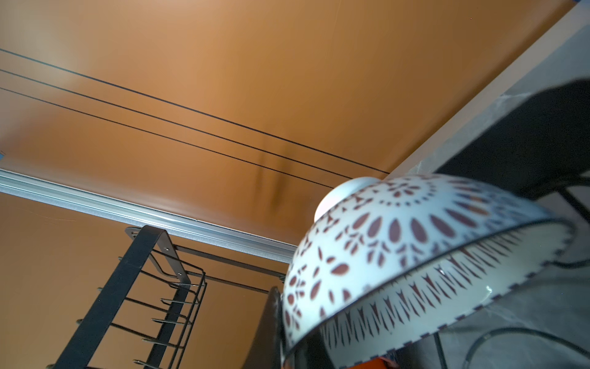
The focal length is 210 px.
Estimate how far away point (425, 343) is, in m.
0.137
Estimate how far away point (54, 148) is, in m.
0.416
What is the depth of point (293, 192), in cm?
39.4
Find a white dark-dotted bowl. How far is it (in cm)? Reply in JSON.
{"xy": [425, 245], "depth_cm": 5.1}
